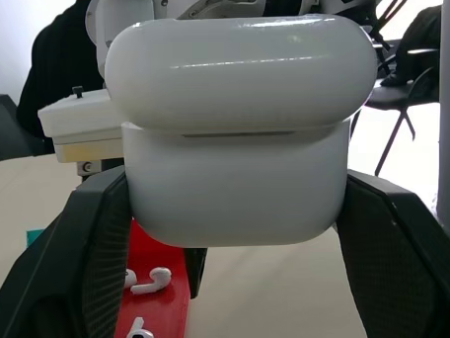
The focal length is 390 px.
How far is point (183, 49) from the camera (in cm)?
7.4
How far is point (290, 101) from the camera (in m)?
0.073
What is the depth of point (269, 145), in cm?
8.1
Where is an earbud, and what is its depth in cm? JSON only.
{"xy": [161, 276], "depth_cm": 29.9}
